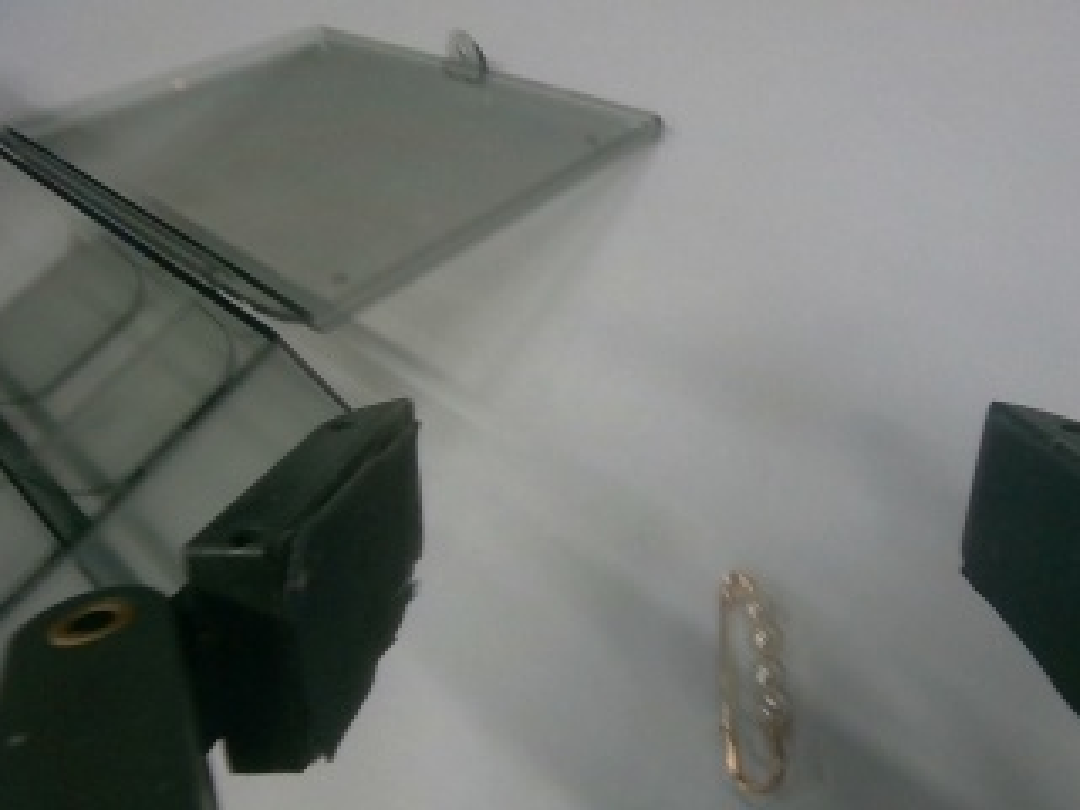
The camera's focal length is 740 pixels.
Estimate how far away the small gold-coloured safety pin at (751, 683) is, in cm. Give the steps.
Actual size ~ 1.2 cm
Edges: (720, 683), (788, 683)
Apparent size = 788 - 720 = 68 px
Distance = focal length * actual size / apparent size = 740 * 1.2 / 68 = 13.1 cm
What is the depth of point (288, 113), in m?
0.283
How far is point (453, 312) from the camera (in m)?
0.202
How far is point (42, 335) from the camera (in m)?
0.245
